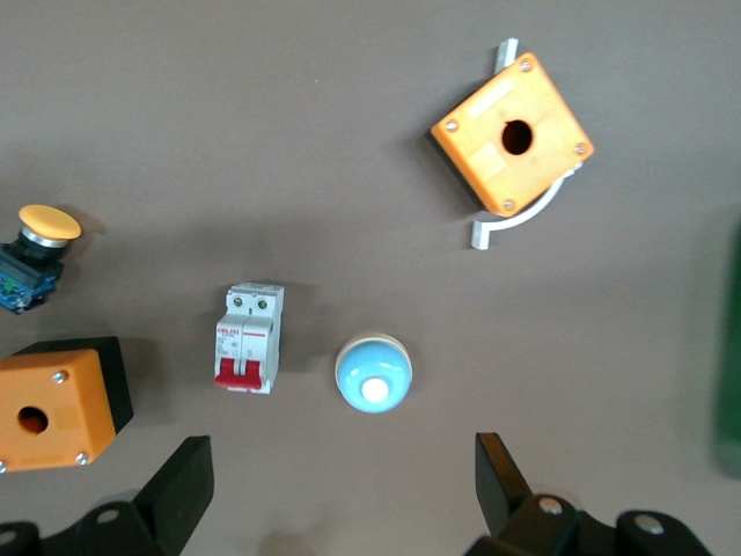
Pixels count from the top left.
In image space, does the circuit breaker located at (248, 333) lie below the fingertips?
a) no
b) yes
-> a) no
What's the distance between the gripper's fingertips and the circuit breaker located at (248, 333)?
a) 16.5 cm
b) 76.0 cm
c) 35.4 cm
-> a) 16.5 cm
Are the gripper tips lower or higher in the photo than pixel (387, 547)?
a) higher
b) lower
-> a) higher
